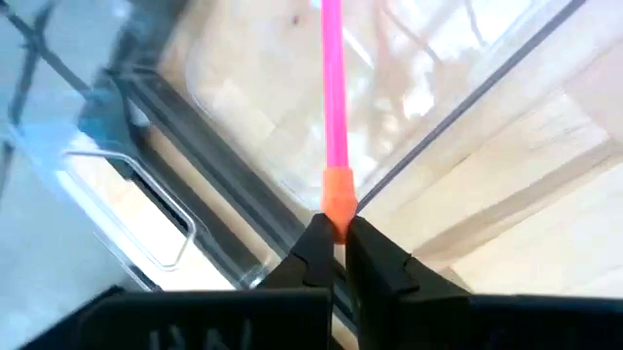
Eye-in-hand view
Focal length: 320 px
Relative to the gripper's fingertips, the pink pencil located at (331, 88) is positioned 4 mm to the left, 47 mm up and 18 mm forward.
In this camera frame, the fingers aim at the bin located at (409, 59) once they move up.
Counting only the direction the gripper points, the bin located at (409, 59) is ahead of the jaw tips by 89 mm.
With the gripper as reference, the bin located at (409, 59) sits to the right.
